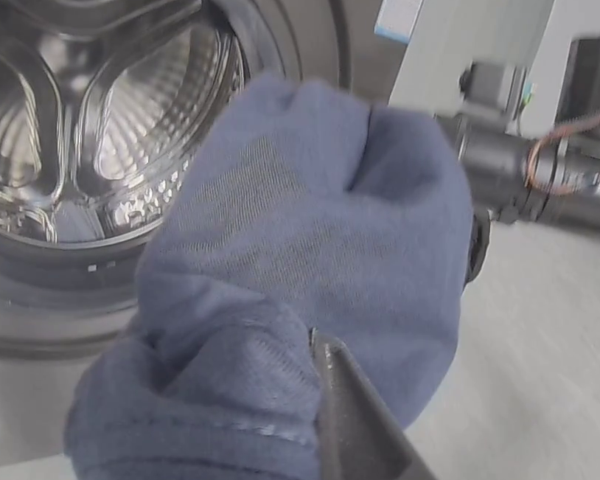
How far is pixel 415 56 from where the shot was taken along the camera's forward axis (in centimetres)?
123.4

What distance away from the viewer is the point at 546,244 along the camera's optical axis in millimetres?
1587

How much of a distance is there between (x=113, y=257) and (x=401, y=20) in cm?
39.3

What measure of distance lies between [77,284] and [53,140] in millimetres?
274

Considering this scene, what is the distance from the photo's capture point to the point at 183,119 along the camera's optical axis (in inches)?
23.60

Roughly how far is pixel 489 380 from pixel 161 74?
36.21 inches

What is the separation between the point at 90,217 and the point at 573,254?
6.198 feet

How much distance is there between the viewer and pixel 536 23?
1738mm

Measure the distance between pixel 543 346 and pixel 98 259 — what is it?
1.10 meters

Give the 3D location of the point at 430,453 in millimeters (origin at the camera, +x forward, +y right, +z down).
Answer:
(654, 227, 391)

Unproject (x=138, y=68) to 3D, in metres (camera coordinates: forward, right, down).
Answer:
(0.495, -0.241, -0.242)

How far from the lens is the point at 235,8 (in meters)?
0.24

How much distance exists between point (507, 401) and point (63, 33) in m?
1.06

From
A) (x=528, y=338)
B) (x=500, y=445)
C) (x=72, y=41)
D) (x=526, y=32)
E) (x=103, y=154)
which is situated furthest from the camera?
(x=526, y=32)

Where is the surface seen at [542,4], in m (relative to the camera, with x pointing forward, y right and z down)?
(1.670, 1.413, -1.255)

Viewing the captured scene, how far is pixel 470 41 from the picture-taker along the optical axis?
1.41 metres

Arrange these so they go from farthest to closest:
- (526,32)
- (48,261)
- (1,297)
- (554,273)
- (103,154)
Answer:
(526,32)
(554,273)
(103,154)
(48,261)
(1,297)

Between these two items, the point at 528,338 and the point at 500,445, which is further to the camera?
the point at 528,338

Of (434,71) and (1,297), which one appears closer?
(1,297)

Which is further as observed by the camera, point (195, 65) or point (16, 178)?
point (195, 65)

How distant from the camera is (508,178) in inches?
8.89

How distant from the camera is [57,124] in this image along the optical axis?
467mm

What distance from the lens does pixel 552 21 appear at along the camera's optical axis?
180.7cm
